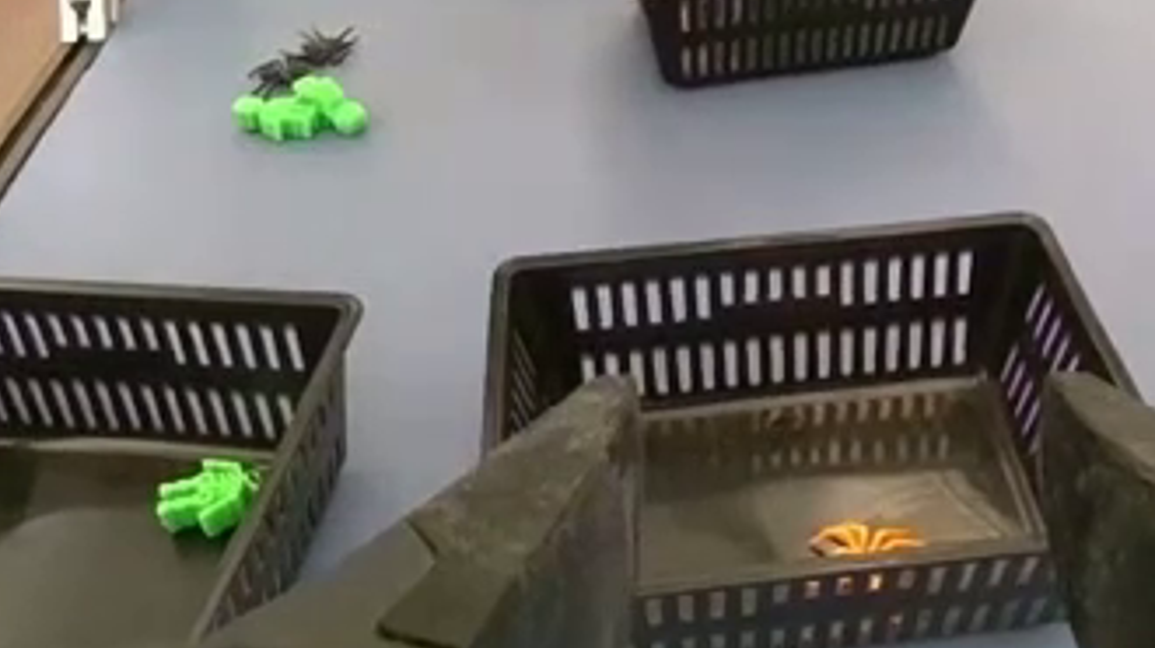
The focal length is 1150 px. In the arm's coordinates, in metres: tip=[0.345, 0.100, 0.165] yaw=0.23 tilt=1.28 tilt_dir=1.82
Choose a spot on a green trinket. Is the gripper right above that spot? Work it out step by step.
Green trinket: pixel (201, 492)
Spot straight below the gripper: below the image
Gap right in the image: about -0.162 m
Gap up in the image: about 0.129 m
Image right, in the arm's axes = (cos(yaw), sin(yaw)) = (cos(0.23), sin(0.23)) = (0.974, 0.228)
Image up, in the arm's axes = (-sin(yaw), cos(yaw)) = (-0.228, 0.974)
Move = gap right * image right + gap up * image up = -0.162 * (0.974, 0.228) + 0.129 * (-0.228, 0.974) = (-0.187, 0.089) m
Goal = tip + move = (0.345, 0.100) + (-0.187, 0.089) = (0.158, 0.189) m
Distance to move = sqrt((-0.187)^2 + 0.089^2) = 0.207 m
Lined up (within 0.02 m)? 0.207 >= 0.02, so no
